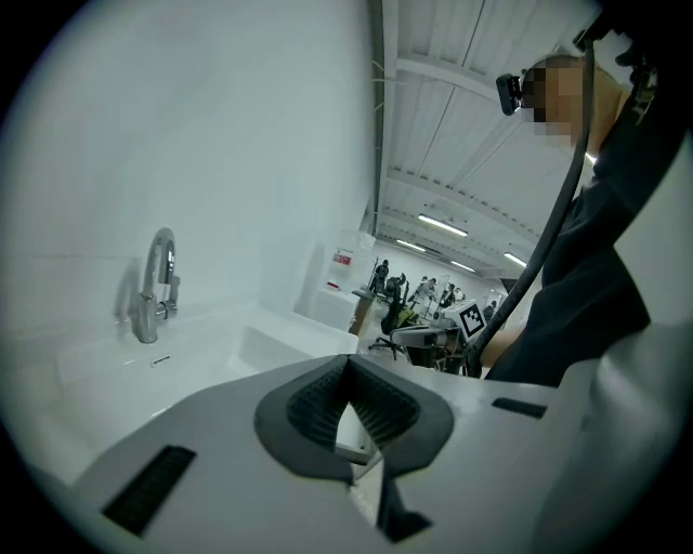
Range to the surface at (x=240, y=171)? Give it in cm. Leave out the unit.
40.9
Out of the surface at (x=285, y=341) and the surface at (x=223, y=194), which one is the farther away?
surface at (x=285, y=341)
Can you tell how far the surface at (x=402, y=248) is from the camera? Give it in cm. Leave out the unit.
508.3
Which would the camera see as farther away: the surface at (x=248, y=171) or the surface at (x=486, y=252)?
surface at (x=486, y=252)
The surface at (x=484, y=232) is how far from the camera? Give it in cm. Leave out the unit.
327.8
